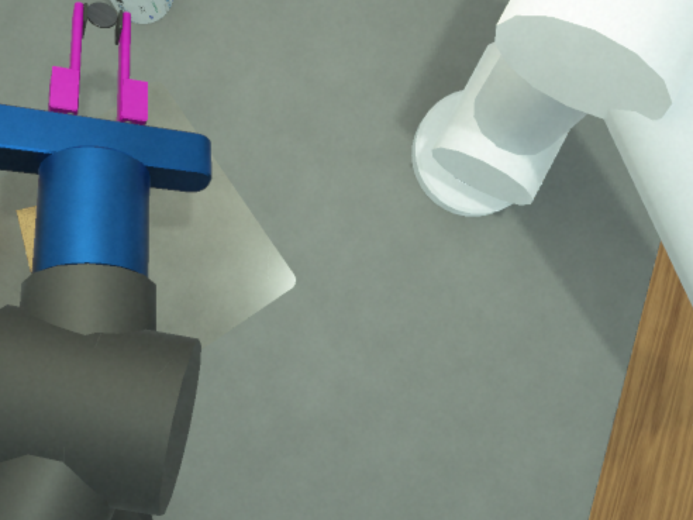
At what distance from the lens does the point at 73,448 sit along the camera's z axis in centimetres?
39.3

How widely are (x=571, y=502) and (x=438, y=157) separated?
16.49 inches

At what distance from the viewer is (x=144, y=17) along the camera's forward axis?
2.821 feet

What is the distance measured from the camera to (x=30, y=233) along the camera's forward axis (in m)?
0.795

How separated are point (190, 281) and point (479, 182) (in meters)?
0.327

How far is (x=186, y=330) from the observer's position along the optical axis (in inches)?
34.10

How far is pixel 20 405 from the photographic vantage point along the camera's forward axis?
392 mm

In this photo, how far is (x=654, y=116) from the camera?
0.441m

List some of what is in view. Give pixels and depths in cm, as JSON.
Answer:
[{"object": "coin", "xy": [102, 14], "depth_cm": 54.3}]

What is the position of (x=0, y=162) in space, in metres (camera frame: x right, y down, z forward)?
(-0.204, -0.057, 0.481)

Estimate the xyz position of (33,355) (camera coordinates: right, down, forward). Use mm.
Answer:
(-155, 47, 402)

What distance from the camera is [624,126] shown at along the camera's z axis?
0.463 meters

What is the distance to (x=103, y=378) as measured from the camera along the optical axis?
0.402m

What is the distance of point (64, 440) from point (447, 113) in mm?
584
